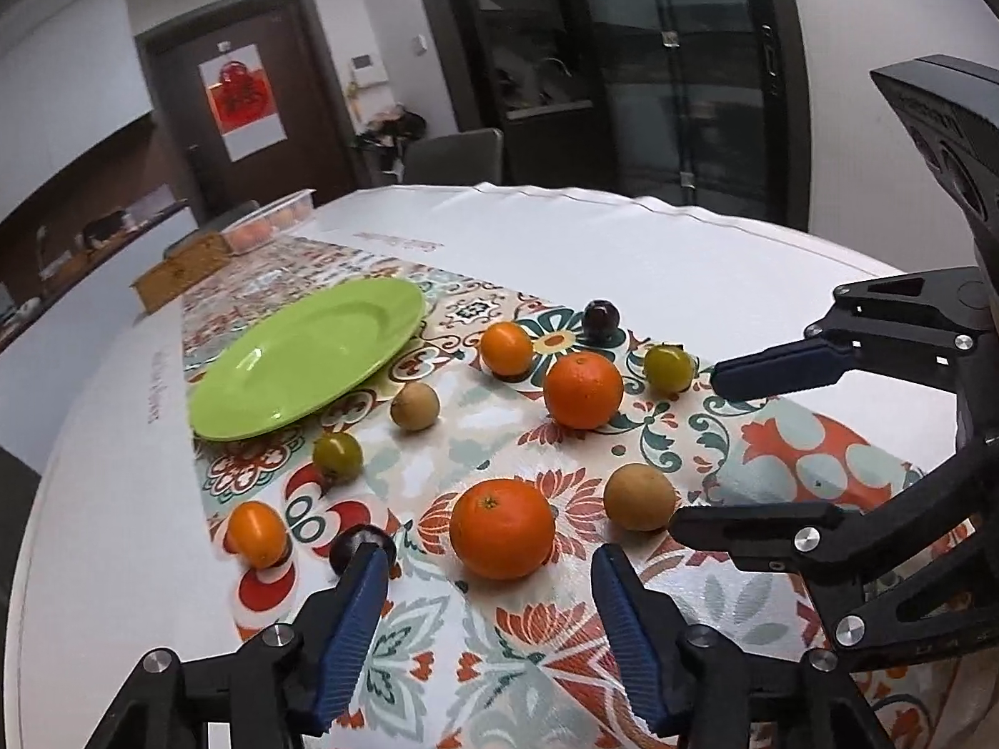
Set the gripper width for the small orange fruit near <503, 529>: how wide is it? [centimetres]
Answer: 4.0 centimeters
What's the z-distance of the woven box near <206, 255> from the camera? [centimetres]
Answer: 84.4 centimeters
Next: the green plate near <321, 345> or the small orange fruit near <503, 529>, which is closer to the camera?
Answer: The small orange fruit
